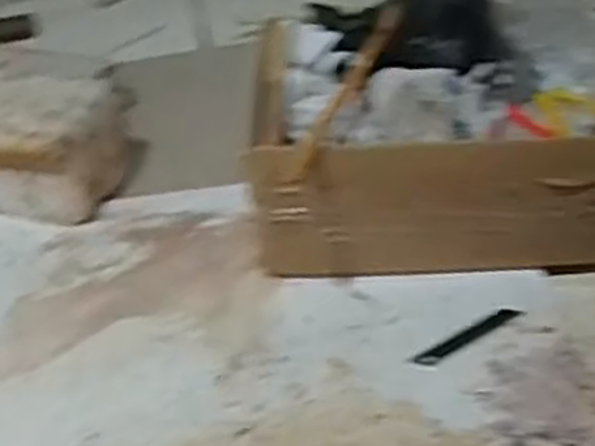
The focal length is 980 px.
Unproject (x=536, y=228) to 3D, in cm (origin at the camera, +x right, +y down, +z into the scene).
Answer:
(19.9, 0.5, 80.1)

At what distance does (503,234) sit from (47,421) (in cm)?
38.6

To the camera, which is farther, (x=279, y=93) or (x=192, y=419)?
(x=279, y=93)

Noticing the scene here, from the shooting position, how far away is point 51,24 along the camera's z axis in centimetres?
132.2

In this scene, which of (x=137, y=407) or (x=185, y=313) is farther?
(x=185, y=313)

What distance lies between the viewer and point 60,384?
2.541 feet

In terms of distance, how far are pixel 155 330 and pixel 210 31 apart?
566 mm

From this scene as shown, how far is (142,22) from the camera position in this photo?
1315 millimetres

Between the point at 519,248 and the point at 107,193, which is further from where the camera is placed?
the point at 107,193

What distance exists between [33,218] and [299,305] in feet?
0.953

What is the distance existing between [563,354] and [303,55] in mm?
344

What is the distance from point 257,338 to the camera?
0.778 m

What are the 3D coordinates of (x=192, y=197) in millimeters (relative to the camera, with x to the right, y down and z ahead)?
(-100, -24, 952)

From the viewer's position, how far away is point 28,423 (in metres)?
0.737

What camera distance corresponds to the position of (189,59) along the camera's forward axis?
1208 millimetres

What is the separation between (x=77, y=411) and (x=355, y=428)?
8.34 inches

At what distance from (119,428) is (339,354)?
0.170m

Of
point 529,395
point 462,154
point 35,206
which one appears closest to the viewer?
point 529,395

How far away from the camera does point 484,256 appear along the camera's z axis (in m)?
0.812

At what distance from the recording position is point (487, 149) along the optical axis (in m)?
0.775

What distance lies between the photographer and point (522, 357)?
0.731 meters

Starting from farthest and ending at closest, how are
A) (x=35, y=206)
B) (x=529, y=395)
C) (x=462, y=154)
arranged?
(x=35, y=206)
(x=462, y=154)
(x=529, y=395)

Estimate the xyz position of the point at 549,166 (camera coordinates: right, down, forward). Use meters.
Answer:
(0.203, -0.046, 0.774)
